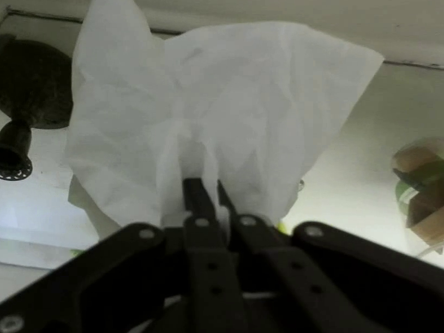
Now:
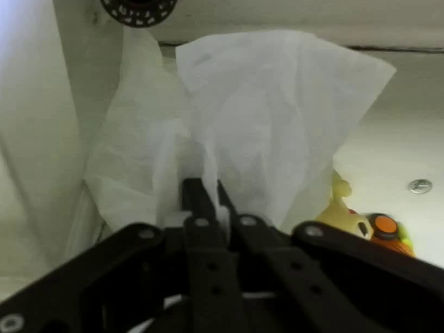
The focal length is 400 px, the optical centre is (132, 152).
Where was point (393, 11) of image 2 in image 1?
[258, 3]
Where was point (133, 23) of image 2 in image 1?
out of view
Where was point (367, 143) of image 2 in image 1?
hidden
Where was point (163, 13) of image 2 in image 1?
out of view
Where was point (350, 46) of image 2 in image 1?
hidden
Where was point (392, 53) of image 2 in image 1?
hidden
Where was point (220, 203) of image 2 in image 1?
on the gripper
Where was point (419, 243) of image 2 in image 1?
hidden
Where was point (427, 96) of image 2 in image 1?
hidden
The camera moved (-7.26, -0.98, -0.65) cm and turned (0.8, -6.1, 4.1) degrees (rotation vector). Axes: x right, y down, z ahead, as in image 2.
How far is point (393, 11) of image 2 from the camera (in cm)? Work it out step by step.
In image 1: (258, 3)
Lens distortion: small
With the camera's turn undone = (258, 3) rotated by (-0.8, 6.1, -4.1) degrees = (294, -7)
Parallax in x = 294 - 393 = -99 px
Pixels from centre = 294 - 132 = 162 px
Depth = (focal length * move right - pixels from centre * move ahead) / parallax = (400 * (-7.26) - 162 * (-0.65)) / (-99) = (-2904 - (-105.3)) / (-99) = -2798.7 / (-99) = 28.3 cm
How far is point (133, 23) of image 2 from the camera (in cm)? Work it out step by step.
In image 1: out of view, so can't triangulate
Depth by eye ≈ 20.9 cm
